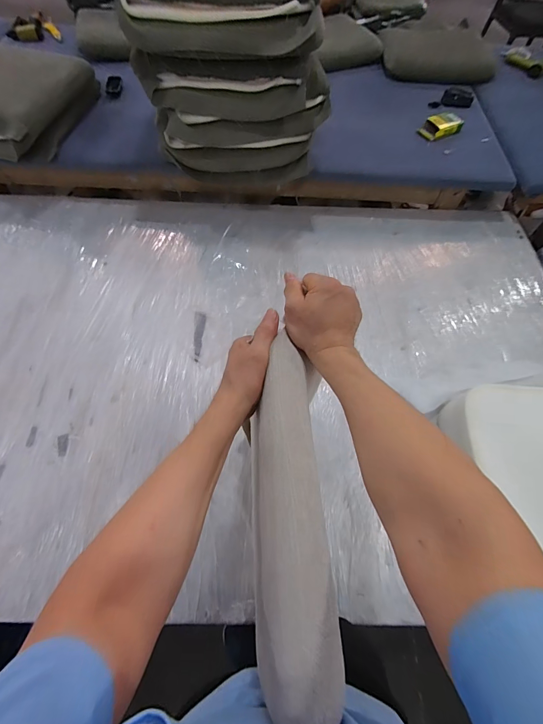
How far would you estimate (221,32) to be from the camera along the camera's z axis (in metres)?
0.739

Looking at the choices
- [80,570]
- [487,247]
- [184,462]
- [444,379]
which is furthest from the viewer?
[487,247]

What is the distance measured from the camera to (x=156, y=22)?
28.77 inches

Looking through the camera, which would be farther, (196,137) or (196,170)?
(196,170)

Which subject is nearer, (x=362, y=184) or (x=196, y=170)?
(x=196, y=170)

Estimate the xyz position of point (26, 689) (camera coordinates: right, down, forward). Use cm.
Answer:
(-14.4, 19.2, 19.7)

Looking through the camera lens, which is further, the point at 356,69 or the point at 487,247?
the point at 356,69

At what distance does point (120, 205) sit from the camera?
115.9cm

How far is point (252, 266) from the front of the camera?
41.32 inches

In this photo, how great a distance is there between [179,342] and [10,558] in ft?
1.889

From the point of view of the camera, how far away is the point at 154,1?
2.337 feet

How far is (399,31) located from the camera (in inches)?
55.90

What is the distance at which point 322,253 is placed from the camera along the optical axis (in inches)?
42.82

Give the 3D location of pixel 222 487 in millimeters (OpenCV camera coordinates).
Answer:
(-109, 279, 747)

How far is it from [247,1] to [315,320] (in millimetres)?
785

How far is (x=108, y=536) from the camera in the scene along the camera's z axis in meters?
0.306

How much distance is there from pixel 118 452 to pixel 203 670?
60.3cm

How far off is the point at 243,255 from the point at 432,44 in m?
1.205

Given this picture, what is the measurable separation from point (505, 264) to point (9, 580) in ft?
5.019

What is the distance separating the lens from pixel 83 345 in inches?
35.38

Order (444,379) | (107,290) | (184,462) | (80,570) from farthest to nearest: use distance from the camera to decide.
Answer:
1. (107,290)
2. (444,379)
3. (184,462)
4. (80,570)

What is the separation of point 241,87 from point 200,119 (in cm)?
12.9

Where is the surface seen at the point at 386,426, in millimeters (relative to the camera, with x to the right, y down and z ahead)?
(108, 60, 315)
